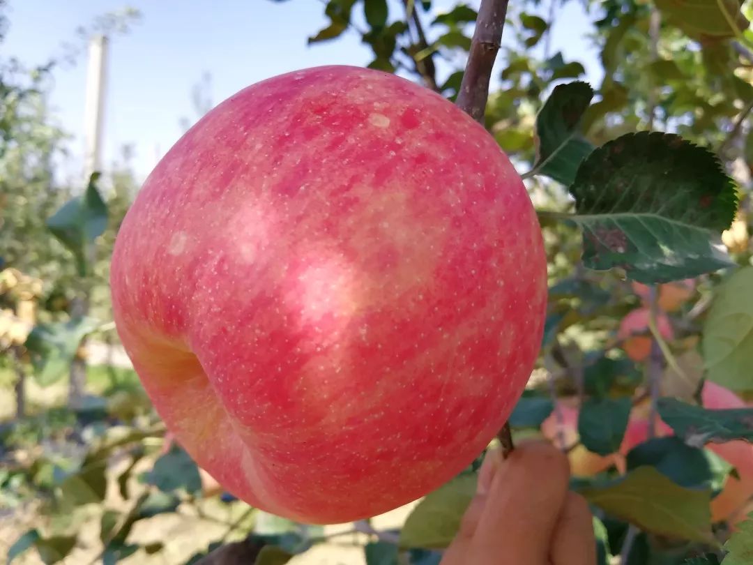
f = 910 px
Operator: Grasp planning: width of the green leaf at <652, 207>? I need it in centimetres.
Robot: 3.8 centimetres
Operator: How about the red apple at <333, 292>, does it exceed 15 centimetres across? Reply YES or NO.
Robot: NO
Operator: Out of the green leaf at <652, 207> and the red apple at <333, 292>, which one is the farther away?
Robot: the green leaf
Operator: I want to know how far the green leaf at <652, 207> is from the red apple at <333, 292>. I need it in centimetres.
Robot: 8.8 centimetres
